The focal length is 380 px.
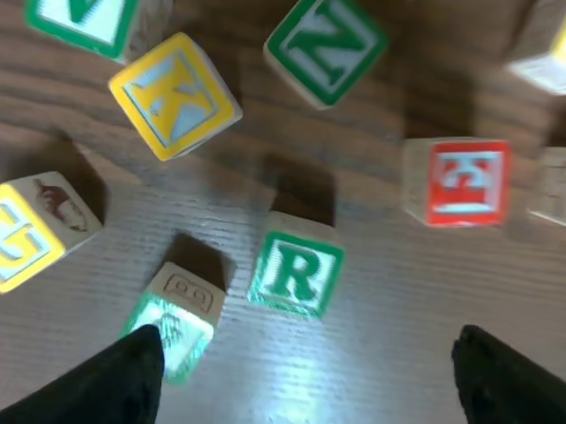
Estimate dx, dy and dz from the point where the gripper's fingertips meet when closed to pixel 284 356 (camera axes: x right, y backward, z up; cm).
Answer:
(-0.4, -8.6, -3.4)

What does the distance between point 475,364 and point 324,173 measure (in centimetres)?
9.8

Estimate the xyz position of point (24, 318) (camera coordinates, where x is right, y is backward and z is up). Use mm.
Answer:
(-114, -175, -47)

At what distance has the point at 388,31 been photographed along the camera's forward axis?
148 millimetres

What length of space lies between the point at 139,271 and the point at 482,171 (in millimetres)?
144

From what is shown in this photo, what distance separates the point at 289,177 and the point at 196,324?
68mm

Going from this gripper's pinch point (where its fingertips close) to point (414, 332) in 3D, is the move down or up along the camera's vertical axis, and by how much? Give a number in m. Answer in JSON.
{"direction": "down", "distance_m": 0.024}

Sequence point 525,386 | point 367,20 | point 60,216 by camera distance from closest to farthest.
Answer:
point 525,386 < point 367,20 < point 60,216

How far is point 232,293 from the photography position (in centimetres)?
17.3

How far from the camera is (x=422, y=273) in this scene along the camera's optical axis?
0.563 feet

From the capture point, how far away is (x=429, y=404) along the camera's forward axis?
0.19 metres

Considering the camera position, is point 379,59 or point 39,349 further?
point 39,349

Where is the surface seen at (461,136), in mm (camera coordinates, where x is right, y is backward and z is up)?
(76, -157, 32)

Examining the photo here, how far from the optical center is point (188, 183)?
6.37 inches

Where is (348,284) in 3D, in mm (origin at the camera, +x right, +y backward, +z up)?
(30, -173, -33)

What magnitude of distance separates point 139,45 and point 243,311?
0.376 feet

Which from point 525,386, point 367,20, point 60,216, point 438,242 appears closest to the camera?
point 525,386

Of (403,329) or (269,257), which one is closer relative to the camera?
(269,257)

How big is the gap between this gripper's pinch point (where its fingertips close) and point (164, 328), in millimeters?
69

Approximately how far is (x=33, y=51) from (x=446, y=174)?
16.0 cm

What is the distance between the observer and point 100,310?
0.573ft

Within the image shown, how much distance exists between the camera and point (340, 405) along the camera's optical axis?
0.615 feet

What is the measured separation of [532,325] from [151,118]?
19.2 cm

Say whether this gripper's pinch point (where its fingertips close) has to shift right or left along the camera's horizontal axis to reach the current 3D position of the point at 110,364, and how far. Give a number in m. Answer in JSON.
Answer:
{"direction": "left", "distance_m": 0.038}

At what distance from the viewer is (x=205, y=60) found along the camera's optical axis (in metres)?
0.12

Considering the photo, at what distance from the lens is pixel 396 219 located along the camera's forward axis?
166 millimetres

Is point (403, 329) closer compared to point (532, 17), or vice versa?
point (532, 17)
